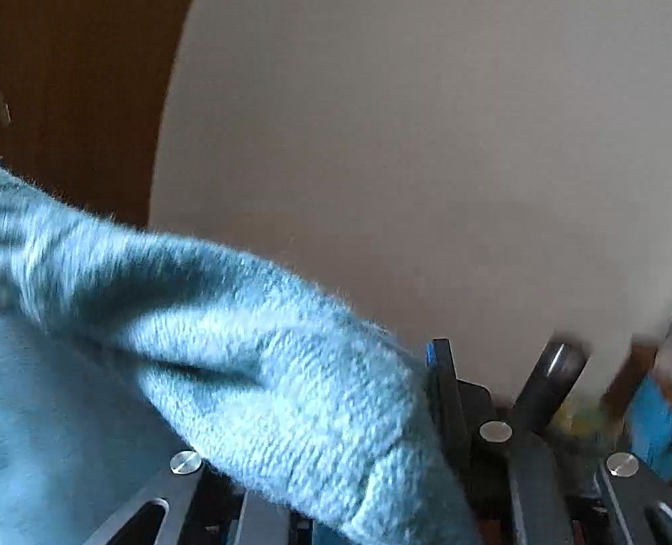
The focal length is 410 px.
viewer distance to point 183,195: 1.718 meters
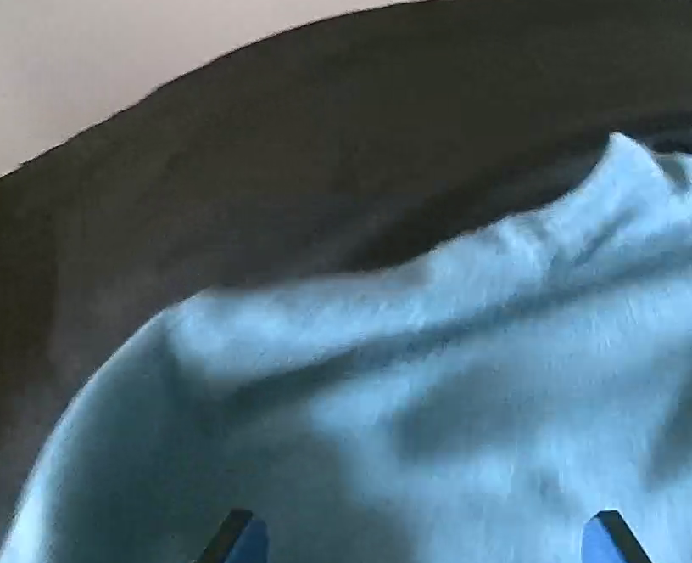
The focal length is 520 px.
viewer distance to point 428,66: 0.280 meters
